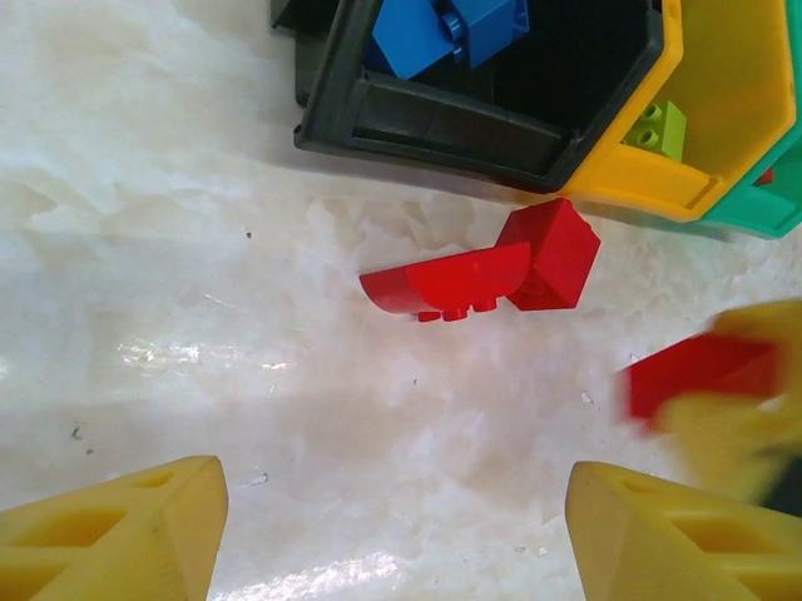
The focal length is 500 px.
**If this photo were flipped left to right, which half would the squarer red brick near [552, 254] appear in, left or right?**
left

**Measured horizontally, which side edge of the photo is a shorter distance from the squarer red brick near [552, 254]: left or right?**
right

